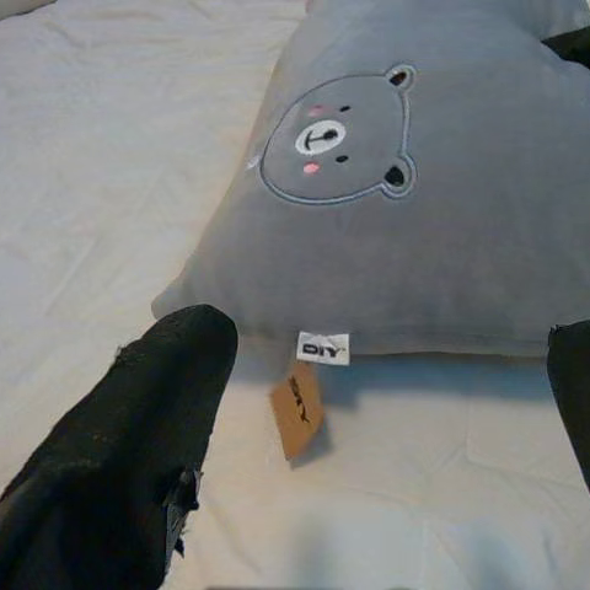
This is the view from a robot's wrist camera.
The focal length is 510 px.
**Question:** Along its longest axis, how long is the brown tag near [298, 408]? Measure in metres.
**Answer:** It measures roughly 0.044 metres.

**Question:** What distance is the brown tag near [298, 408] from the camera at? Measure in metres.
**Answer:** Close to 0.294 metres.

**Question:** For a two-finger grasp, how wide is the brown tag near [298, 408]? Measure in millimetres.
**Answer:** Around 29 millimetres, I'd say.

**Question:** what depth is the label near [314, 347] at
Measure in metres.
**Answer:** The camera is 0.248 metres from the label near [314, 347].

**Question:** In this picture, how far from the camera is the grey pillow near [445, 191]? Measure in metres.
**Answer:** I'd estimate 0.235 metres.

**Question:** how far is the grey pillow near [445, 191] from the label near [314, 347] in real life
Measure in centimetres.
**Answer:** Looks like 9.8 centimetres.

